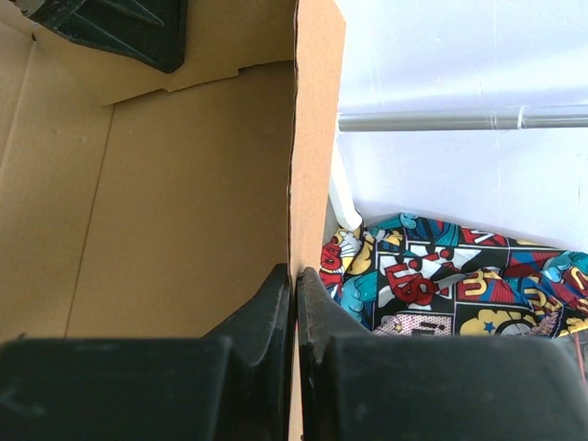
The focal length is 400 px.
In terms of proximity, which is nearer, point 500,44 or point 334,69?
point 334,69

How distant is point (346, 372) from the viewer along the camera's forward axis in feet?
0.107

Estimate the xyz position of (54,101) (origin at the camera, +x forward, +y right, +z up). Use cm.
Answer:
(21.8, -13.1, 6.5)

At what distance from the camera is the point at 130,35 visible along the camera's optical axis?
7.20 inches

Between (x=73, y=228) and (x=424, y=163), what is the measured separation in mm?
468

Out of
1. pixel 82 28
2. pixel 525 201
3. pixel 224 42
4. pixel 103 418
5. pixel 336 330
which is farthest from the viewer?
pixel 525 201

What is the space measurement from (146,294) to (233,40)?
0.133m

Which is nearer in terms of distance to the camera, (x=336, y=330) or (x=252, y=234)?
(x=336, y=330)

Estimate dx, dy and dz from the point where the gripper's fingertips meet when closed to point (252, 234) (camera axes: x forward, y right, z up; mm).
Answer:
(42, -19, 13)

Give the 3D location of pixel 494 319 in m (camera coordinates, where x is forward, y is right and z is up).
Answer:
(0.512, 0.263, -0.129)

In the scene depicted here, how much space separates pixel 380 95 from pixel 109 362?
539mm

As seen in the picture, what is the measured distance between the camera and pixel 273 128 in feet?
0.640

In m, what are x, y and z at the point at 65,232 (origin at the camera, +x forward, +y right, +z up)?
(0.222, -0.127, -0.007)

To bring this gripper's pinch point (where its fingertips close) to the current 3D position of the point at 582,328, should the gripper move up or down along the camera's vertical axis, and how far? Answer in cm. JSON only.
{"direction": "down", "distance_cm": 10.4}

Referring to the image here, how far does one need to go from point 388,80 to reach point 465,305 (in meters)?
0.314

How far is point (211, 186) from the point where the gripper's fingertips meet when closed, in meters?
0.077

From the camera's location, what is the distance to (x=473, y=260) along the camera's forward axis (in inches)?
21.50

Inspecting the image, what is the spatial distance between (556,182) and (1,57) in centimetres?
57.3

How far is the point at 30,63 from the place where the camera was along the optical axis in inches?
8.23

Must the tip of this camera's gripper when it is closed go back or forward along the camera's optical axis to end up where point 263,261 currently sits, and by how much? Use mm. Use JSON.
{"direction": "forward", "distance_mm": 39}

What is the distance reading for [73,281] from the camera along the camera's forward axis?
223 mm

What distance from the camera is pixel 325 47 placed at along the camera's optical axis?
0.156 meters

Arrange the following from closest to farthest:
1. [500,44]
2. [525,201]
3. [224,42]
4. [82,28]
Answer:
1. [82,28]
2. [224,42]
3. [500,44]
4. [525,201]

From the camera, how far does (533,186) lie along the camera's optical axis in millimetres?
519

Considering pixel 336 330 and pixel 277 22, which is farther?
pixel 277 22

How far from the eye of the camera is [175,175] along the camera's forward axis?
21.1cm

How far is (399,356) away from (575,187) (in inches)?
23.03
